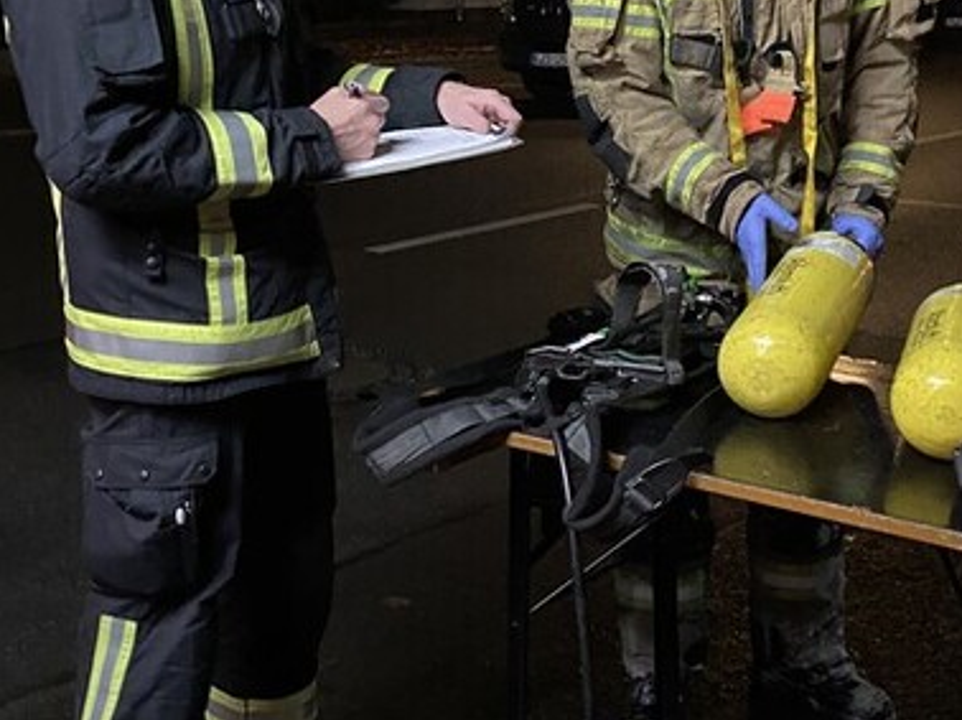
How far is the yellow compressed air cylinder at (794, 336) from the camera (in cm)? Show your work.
Endpoints: (856, 244), (739, 409)
Real size ~ 34.3 cm
Apparent size = sqrt((856 - 739)**2 + (409 - 244)**2) = 202 px
Focal length ~ 1740 px
Depth = focal length * real size / apparent size = 1740 * 34.3 / 202 = 295.5 cm
